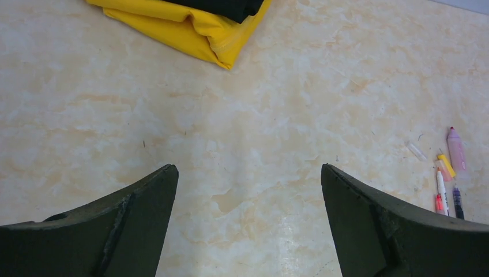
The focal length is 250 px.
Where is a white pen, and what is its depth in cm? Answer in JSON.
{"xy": [442, 190], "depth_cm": 42.3}
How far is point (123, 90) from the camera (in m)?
0.344
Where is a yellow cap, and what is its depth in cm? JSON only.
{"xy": [442, 157], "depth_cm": 44.4}
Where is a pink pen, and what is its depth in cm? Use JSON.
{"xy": [455, 149], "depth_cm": 45.7}
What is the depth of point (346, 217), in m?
0.108
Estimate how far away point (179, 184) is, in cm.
32.9
